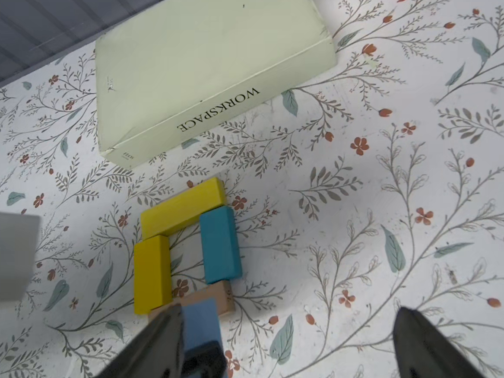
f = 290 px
Let me know whether the blue block near x=220, y=244 exceeds 0.02 m in width.
A) Yes
B) No
-> A
How wide does the long yellow block near x=168, y=217 measure?
A) 0.07 m
B) 0.03 m
-> B
Camera-to-blue block near x=220, y=244 range?
A) 0.51 m
B) 0.26 m
-> B
